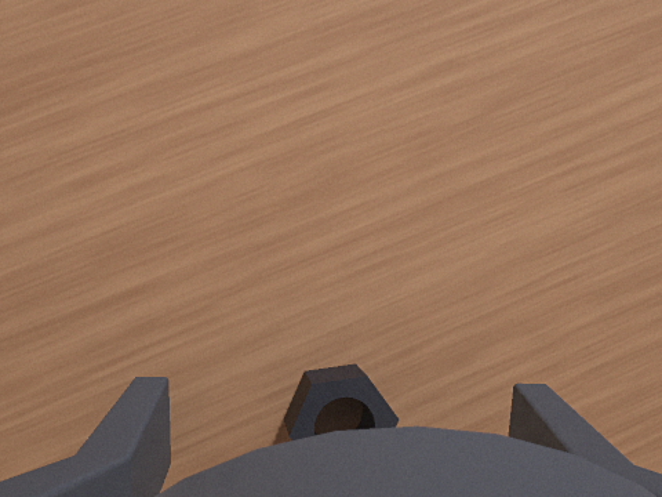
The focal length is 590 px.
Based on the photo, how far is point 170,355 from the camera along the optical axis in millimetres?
120

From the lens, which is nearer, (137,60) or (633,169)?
(137,60)

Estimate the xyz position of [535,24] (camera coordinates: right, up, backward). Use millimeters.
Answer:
(44, 48, -131)

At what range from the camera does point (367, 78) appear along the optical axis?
0.409 feet

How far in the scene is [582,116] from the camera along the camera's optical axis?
0.134m

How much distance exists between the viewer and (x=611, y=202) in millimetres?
137

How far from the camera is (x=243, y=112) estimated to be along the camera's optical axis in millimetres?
120

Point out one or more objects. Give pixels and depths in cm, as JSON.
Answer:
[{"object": "nut", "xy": [328, 388], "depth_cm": 11.6}]

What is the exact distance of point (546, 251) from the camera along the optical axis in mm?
134

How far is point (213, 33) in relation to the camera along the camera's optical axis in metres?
0.118

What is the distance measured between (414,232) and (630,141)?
0.054 m

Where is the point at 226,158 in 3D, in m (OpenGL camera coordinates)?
(-0.021, 0.018, -0.120)

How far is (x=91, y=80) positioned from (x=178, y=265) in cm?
4.0

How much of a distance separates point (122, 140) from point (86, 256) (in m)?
0.024

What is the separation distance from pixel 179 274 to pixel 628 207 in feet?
0.328

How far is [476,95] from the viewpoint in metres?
0.129
